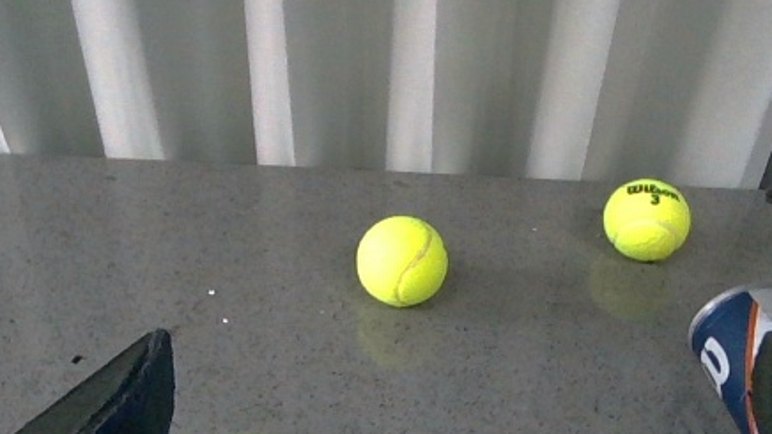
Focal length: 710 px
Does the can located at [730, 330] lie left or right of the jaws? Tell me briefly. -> The answer is right.
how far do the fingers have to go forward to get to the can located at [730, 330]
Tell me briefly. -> Roughly 230 mm.
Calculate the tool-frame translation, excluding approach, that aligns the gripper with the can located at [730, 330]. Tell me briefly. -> You'd move 181 mm to the right and 185 mm down.
